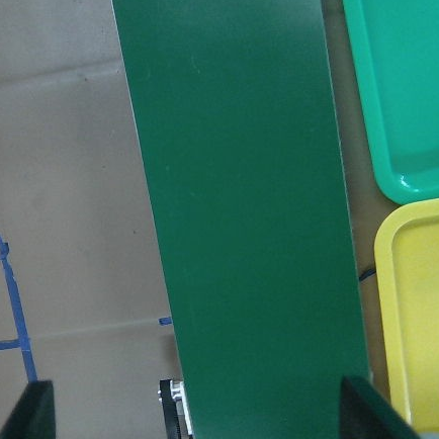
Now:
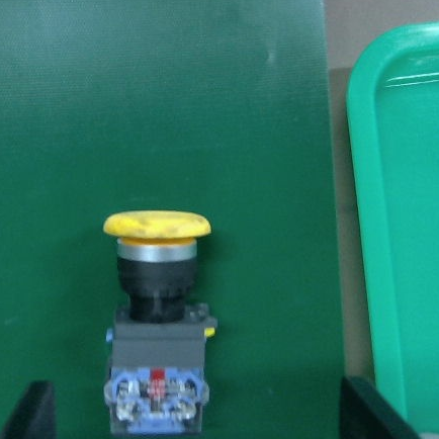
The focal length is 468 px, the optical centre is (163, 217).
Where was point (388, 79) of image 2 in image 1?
out of view
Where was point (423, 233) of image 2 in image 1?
[409, 34]
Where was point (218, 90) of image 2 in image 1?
out of view
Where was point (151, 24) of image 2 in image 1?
out of view
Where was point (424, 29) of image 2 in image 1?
out of view
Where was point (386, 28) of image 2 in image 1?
out of view
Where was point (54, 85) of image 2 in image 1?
out of view
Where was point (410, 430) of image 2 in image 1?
on the gripper
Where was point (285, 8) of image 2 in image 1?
out of view
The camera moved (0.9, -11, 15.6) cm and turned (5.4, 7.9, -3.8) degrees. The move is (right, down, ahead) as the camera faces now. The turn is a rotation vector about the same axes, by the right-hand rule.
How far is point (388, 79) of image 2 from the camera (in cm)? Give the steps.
Match in image 1: out of view, so can't triangulate
Depth ~ 25.2 cm
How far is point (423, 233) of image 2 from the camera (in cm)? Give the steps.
Match in image 1: (409, 34)
Lens distortion: small
Without the rotation = (409, 34) rotated by (-5.4, -7.9, 3.8) degrees = (335, 105)
Shift in y = 105 - 233 = -128 px
Pixels from centre = 105 - 217 = -112 px
Depth = (focal length * move down - pixels from centre * move ahead) / shift = (468 * (-11) - (-112) * 15.6) / (-128) = (-5148 - (-1747.2)) / (-128) = -3400.8 / (-128) = 26.6 cm
